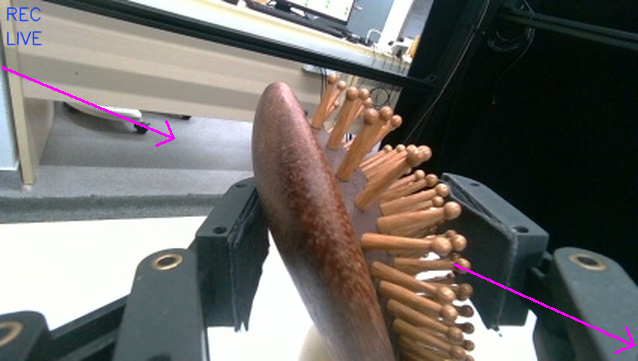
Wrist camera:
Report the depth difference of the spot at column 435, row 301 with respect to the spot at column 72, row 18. -0.872 metres.
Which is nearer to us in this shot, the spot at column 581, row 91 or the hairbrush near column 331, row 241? The hairbrush near column 331, row 241.
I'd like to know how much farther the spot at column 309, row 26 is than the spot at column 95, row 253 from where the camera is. 1.127 metres.
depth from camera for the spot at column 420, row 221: 0.084 metres.
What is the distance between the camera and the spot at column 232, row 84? 1.266 metres.
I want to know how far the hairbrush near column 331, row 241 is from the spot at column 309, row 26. 1.502 metres.
